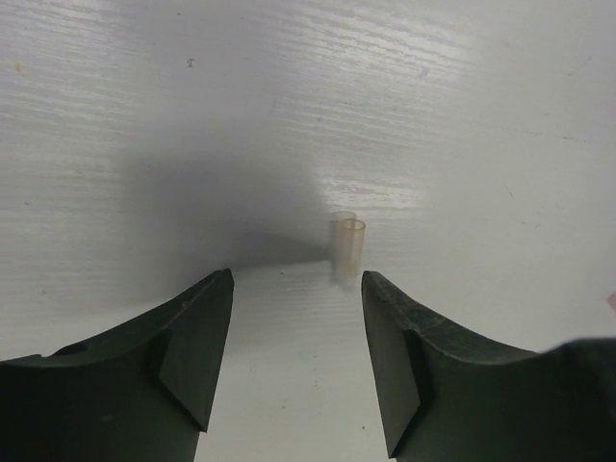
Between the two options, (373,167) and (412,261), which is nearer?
(373,167)

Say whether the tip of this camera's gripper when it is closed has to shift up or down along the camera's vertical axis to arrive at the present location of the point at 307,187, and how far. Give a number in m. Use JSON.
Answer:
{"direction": "up", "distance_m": 0.035}

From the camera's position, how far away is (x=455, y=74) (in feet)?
0.446

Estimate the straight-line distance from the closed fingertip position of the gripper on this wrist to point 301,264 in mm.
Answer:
8

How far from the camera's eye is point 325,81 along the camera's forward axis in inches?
4.91

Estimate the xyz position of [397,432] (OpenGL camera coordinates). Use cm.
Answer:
(2.1, -4.8, -9.2)

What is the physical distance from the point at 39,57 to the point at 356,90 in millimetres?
94

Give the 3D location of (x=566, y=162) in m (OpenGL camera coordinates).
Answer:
(0.116, 0.034, -0.169)

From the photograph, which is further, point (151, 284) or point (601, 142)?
point (601, 142)

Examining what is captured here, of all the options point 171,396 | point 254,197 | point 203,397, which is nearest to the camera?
point 171,396

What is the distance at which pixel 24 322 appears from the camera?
0.442 ft

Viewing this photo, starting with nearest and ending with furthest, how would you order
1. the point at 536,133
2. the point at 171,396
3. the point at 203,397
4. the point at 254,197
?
the point at 171,396
the point at 203,397
the point at 254,197
the point at 536,133

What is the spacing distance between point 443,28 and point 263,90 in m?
0.065

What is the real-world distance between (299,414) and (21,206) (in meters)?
0.157

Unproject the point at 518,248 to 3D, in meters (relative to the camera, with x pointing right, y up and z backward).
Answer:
(0.104, -0.006, -0.187)

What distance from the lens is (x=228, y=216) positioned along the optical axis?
13.7 centimetres

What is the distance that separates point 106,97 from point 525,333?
0.785ft

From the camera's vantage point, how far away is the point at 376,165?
144mm

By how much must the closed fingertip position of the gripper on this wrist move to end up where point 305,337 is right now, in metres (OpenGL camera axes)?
(0.003, -0.031, -0.025)

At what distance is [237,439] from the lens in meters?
0.195

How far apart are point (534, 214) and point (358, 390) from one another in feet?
0.415

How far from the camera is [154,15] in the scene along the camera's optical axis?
10.4 centimetres

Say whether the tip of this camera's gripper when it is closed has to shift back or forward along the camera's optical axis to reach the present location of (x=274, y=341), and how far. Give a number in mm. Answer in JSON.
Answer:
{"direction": "forward", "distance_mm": 21}

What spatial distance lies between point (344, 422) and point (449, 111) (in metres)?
0.172

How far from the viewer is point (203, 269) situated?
14.4cm

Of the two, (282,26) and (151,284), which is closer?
(282,26)

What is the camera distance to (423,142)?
145 mm
